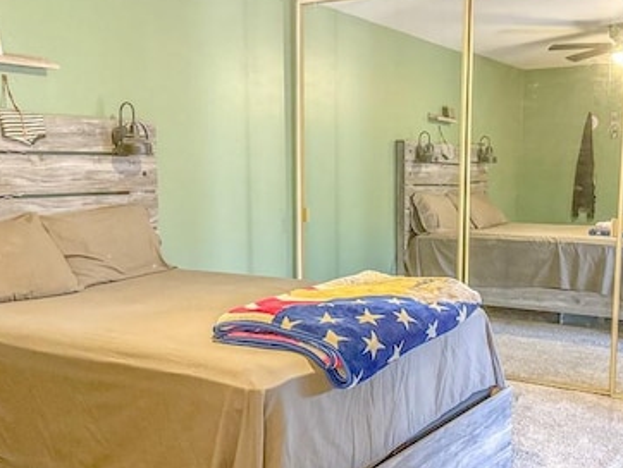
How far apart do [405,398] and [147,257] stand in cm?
182

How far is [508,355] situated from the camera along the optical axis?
4786mm

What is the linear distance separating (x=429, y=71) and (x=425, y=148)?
1.62 ft

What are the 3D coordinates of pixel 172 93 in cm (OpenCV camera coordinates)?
(-75, -77, 433)

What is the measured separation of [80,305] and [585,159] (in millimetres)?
2954

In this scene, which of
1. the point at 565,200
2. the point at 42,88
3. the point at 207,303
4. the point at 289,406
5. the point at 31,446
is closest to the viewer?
the point at 289,406

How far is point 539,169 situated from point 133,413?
3.24 m

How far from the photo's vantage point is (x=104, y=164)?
3.87 metres

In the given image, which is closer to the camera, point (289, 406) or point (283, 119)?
point (289, 406)

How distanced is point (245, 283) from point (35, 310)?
3.05ft

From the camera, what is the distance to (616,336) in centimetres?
415

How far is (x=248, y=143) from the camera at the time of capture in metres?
4.86

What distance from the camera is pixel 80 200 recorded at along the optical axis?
3.76 meters

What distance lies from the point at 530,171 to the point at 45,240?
2.84 metres

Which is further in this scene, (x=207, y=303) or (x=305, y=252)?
(x=305, y=252)

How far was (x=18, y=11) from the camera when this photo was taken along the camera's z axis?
141 inches

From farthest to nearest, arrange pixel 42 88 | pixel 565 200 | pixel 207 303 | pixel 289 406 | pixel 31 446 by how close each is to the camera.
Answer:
pixel 565 200
pixel 42 88
pixel 207 303
pixel 31 446
pixel 289 406

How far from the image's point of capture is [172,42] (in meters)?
4.32

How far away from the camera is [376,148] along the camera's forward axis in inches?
203

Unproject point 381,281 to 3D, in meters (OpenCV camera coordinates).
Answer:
(0.27, 0.18, 2.92)

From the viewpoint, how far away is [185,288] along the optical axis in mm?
3331

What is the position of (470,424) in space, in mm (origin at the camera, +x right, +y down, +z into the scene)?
(590, 704, 2754)

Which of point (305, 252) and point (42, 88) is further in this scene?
point (305, 252)
